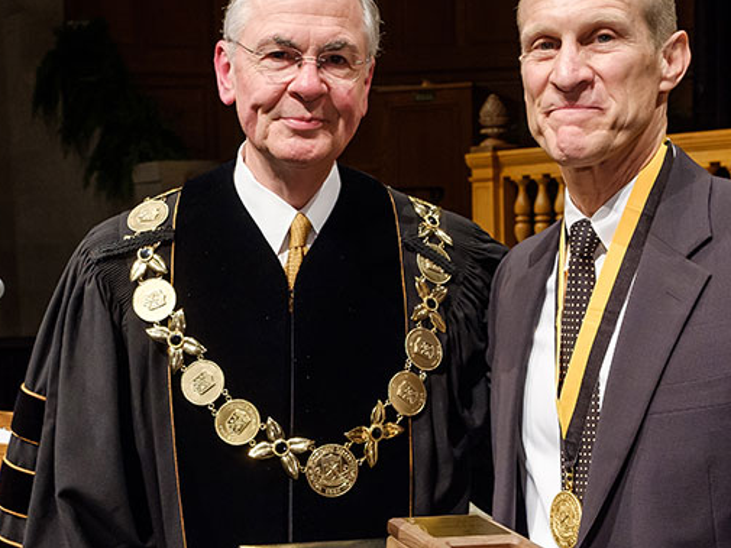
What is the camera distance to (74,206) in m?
11.0

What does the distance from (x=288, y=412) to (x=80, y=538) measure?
1.43ft

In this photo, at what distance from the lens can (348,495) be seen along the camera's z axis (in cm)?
203

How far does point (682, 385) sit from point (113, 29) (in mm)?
10520

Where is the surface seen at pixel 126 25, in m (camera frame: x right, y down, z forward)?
(-2.45, -2.56, 11.19)

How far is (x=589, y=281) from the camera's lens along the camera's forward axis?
1.66 m

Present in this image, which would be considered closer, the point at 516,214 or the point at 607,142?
the point at 607,142

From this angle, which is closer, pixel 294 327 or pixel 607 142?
pixel 607 142

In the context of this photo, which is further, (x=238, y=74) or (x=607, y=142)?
(x=238, y=74)

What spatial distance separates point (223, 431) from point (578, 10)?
0.98 meters

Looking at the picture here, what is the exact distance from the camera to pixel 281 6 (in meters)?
1.91

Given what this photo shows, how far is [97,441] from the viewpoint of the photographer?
1.89m

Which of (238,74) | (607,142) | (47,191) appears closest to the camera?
(607,142)

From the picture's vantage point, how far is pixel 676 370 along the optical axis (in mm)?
1468

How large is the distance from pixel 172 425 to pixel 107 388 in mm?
139

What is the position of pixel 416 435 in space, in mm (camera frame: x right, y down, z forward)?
(99, 315, 2069)

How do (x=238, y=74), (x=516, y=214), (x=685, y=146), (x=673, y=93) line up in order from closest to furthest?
(x=238, y=74)
(x=685, y=146)
(x=516, y=214)
(x=673, y=93)

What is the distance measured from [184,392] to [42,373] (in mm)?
280

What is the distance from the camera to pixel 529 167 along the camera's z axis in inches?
242

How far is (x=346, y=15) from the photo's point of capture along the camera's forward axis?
6.36 ft

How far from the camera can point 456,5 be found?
10.8m

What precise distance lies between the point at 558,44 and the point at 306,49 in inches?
19.0

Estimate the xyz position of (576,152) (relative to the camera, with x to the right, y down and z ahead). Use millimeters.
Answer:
(323, -186, 1611)
